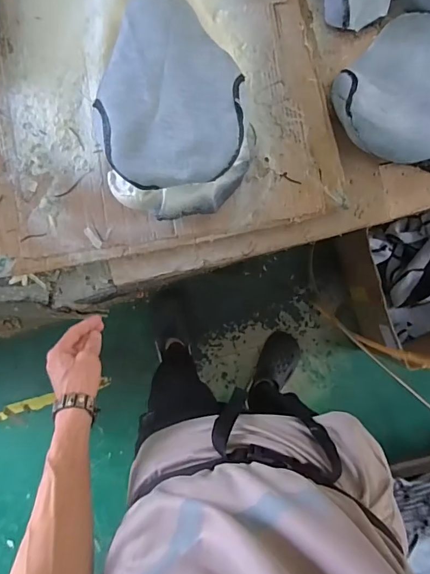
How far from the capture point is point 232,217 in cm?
66.3

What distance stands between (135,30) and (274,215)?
1.106 feet

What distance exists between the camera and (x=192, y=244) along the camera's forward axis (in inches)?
26.83

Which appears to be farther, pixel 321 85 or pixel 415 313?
pixel 415 313

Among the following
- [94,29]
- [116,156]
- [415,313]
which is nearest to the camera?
[116,156]

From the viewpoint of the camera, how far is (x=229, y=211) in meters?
0.661

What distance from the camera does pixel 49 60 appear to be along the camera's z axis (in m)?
0.655

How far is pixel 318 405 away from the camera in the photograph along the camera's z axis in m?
1.450

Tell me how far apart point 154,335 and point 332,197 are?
95.6 centimetres

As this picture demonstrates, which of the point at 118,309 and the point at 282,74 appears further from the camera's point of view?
the point at 118,309

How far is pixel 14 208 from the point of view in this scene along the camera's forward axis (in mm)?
669

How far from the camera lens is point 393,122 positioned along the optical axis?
605 mm

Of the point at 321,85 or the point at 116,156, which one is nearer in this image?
the point at 116,156

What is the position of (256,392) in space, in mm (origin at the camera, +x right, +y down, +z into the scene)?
(134, 333, 1359)

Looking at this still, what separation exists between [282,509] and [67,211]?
52.8 cm

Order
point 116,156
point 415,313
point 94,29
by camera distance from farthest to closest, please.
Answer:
point 415,313 → point 94,29 → point 116,156

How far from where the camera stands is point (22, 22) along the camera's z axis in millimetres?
653

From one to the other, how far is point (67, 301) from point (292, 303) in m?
0.871

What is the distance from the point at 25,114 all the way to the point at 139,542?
2.046 ft

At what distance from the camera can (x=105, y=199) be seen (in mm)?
670

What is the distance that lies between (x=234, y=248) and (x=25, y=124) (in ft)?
1.302

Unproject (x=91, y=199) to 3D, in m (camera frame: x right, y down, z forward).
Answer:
(-0.202, -0.145, 0.672)

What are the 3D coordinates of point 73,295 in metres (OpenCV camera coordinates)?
(-0.244, 0.011, 0.725)
